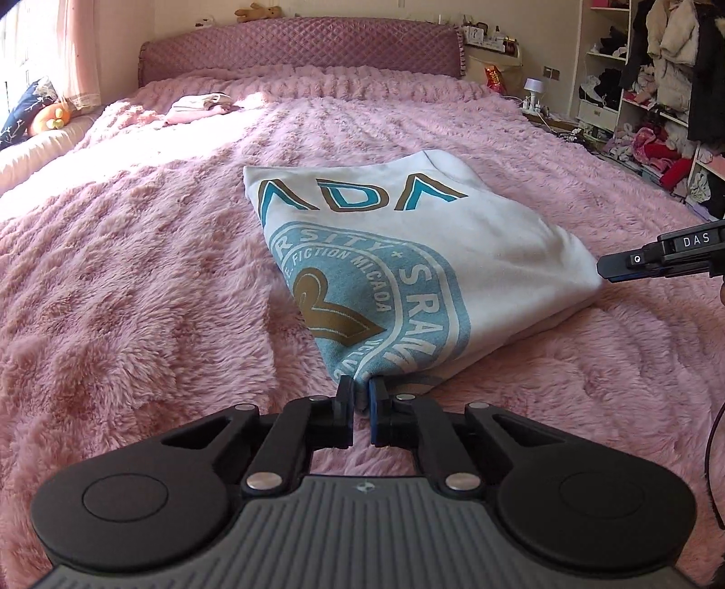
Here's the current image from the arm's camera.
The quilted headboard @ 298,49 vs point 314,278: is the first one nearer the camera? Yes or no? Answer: No
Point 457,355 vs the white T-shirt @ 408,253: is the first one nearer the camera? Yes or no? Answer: Yes
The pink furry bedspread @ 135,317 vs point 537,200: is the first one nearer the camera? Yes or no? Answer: Yes
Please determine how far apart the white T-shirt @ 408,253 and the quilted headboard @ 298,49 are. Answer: 1992 millimetres
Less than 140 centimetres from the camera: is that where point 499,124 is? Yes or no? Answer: Yes
